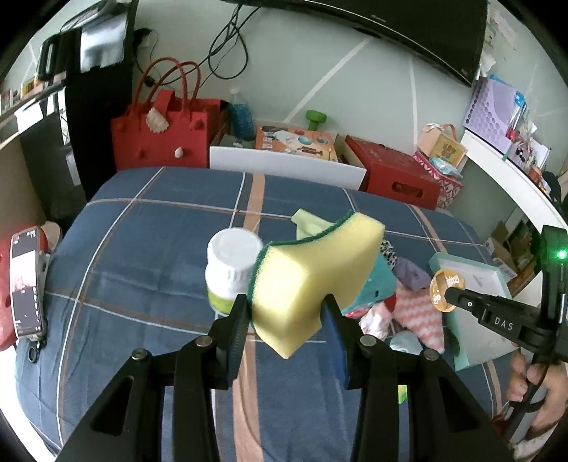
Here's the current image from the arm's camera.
For this image, determine the depth of the white-capped bottle near x=231, y=267. Answer in inches.

~7.0 inches.

For this image, determine the depth of the surface at x=247, y=263. Answer in inches.

~7.2 inches.

For this image, determine the depth of the surface at x=224, y=178. Answer in inches.

~17.2 inches.

For this image, determine the depth of the surface at x=302, y=287. Answer in inches.

~3.7 inches.

For this image, determine the depth of the surface at x=280, y=368. Answer in inches.

~8.3 inches.

For this image, determine the depth of the surface at x=328, y=114. Answer in inches.

~27.3 inches.

Guess how far the surface at x=404, y=190 is from the lens. Answer in inches.

~24.7 inches.

From where this photo was taken, how far away is the surface at x=239, y=168 in inches?

~19.9 inches.

